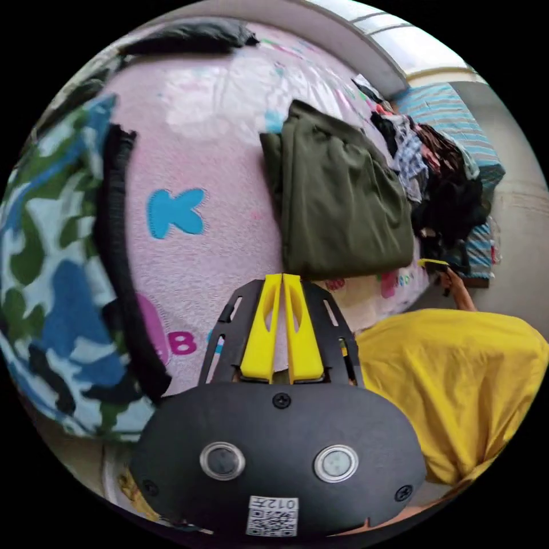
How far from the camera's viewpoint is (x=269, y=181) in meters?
0.249

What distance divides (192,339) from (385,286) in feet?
1.766

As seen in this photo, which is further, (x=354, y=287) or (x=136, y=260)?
(x=354, y=287)

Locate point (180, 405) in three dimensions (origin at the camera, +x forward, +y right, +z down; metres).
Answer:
(0.042, -0.035, 0.047)

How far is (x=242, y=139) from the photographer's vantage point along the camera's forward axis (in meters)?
0.215

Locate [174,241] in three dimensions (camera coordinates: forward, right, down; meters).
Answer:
(0.186, -0.136, -0.051)

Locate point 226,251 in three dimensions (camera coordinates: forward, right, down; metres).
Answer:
(0.224, -0.072, -0.040)

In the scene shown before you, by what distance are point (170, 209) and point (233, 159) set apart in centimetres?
13.0

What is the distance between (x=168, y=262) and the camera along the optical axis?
183mm

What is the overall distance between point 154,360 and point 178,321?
7.4 cm

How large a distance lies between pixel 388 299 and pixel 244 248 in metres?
0.501

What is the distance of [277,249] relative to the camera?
0.262 m

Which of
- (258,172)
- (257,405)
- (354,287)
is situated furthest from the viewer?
(354,287)

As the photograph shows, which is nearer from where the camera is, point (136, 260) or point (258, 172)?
point (136, 260)

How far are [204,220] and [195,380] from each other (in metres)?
0.239

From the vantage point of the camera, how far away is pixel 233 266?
9.07 inches

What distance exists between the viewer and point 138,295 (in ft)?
0.536

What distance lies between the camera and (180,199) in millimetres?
184

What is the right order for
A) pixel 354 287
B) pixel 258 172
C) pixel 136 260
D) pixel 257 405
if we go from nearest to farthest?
1. pixel 257 405
2. pixel 136 260
3. pixel 258 172
4. pixel 354 287

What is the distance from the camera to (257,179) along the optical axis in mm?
238

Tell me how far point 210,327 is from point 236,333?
15.9 cm

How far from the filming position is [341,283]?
33.6 centimetres
